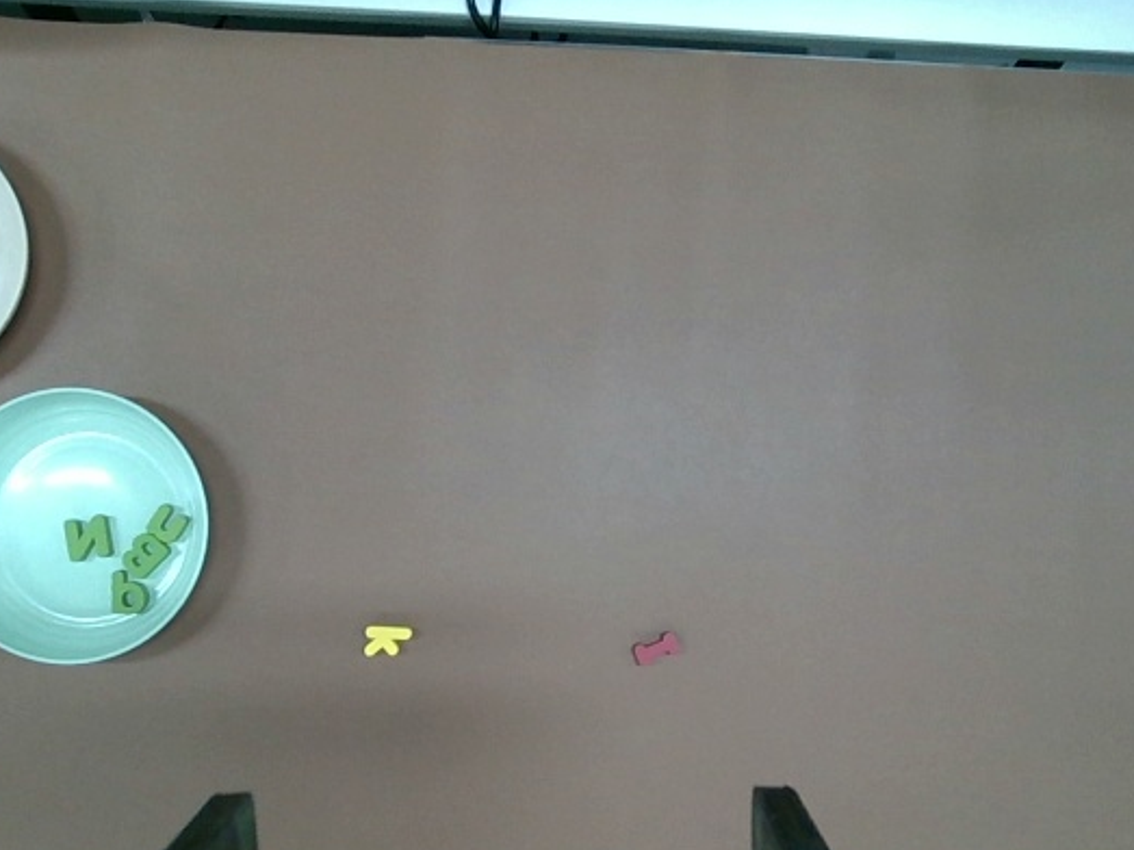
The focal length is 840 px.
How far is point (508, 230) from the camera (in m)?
0.631
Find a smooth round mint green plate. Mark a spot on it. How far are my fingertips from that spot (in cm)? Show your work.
Where the fingertips would meet: pixel (506, 801), depth ≈ 16.4 cm
Smooth round mint green plate: pixel (59, 454), depth ≈ 61.6 cm
Forward = object depth - fingertip depth = 61.6 - 16.4 = 45.2 cm
Right of the fingertips ≈ -36.0 cm
Down from the fingertips ≈ -9.0 cm
Straight-line distance = √(forward² + right² + down²) = √(45.2² + (-36.0)² + (-9.0)²) = 58.5 cm
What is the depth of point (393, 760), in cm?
62.3
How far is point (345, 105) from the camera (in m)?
0.630
